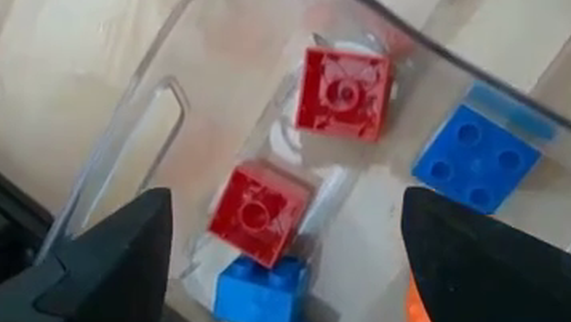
> Does the gripper move toward the cube at (477,159) when it travels right?
Yes.
> Would the small red block at (264,201) be close enough for the gripper fingertips to reach if they can move at most 20 centimeters in a straight line?
Yes.
